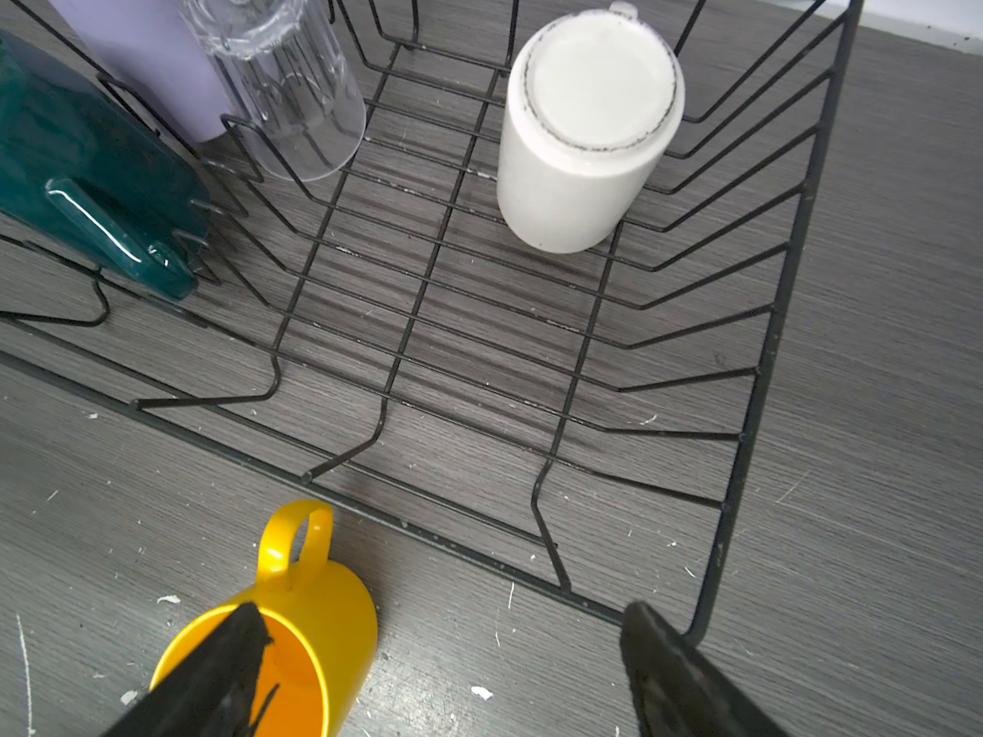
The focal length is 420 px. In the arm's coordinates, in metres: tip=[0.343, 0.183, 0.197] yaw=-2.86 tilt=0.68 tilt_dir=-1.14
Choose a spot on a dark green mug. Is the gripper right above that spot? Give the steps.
Dark green mug: at (33, 140)
Going straight down, the gripper lands at: (473, 523)
Offset right in the image: about -0.189 m
Offset up in the image: about 0.170 m
Image right, in the arm's axes = (cos(yaw), sin(yaw)) = (cos(-2.86), sin(-2.86)) = (-0.961, -0.278)
Image up, in the arm's axes = (-sin(yaw), cos(yaw)) = (0.278, -0.961)
Move = offset right * image right + offset up * image up = -0.189 * (-0.961, -0.278) + 0.170 * (0.278, -0.961) = (0.229, -0.111) m
New position = tip + move = (0.343, 0.183) + (0.229, -0.111) = (0.572, 0.072) m
Distance to move = sqrt(0.229^2 + (-0.111)^2) = 0.254 m
Lined up (within 0.02 m)? 0.254 >= 0.02, so no
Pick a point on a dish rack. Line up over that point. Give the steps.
Dish rack: at (436, 373)
Going straight down, the gripper lands at: (473, 523)
Offset right in the image: about -0.023 m
Offset up in the image: about 0.092 m
Image right, in the arm's axes = (cos(yaw), sin(yaw)) = (cos(-2.86), sin(-2.86)) = (-0.961, -0.278)
Image up, in the arm's axes = (-sin(yaw), cos(yaw)) = (0.278, -0.961)
Move = offset right * image right + offset up * image up = -0.023 * (-0.961, -0.278) + 0.092 * (0.278, -0.961) = (0.048, -0.082) m
New position = tip + move = (0.343, 0.183) + (0.048, -0.082) = (0.391, 0.101) m
Distance to move = sqrt(0.048^2 + (-0.082)^2) = 0.095 m
Lined up before moving (within 0.02 m)? 0.095 >= 0.02, so no
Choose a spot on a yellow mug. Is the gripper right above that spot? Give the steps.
Yellow mug: at (310, 596)
Going straight down, the gripper lands at: (473, 523)
Offset right in the image: about -0.077 m
Offset up in the image: about -0.025 m
Image right, in the arm's axes = (cos(yaw), sin(yaw)) = (cos(-2.86), sin(-2.86)) = (-0.961, -0.278)
Image up, in the arm's axes = (-sin(yaw), cos(yaw)) = (0.278, -0.961)
Move = offset right * image right + offset up * image up = -0.077 * (-0.961, -0.278) + (-0.025) * (0.278, -0.961) = (0.067, 0.045) m
New position = tip + move = (0.343, 0.183) + (0.067, 0.045) = (0.410, 0.228) m
Distance to move = sqrt(0.067^2 + 0.045^2) = 0.081 m
Lined up (within 0.02 m)? 0.081 >= 0.02, so no
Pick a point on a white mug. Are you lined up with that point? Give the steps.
White mug: at (595, 98)
Going straight down, the gripper lands at: (473, 523)
Offset right in the image: about 0.065 m
Offset up in the image: about 0.188 m
Image right, in the arm's axes = (cos(yaw), sin(yaw)) = (cos(-2.86), sin(-2.86)) = (-0.961, -0.278)
Image up, in the arm's axes = (-sin(yaw), cos(yaw)) = (0.278, -0.961)
Move = offset right * image right + offset up * image up = 0.065 * (-0.961, -0.278) + 0.188 * (0.278, -0.961) = (-0.010, -0.199) m
New position = tip + move = (0.343, 0.183) + (-0.010, -0.199) = (0.333, -0.016) m
Distance to move = sqrt((-0.010)^2 + (-0.199)^2) = 0.199 m
Lined up (within 0.02 m)? 0.199 >= 0.02, so no
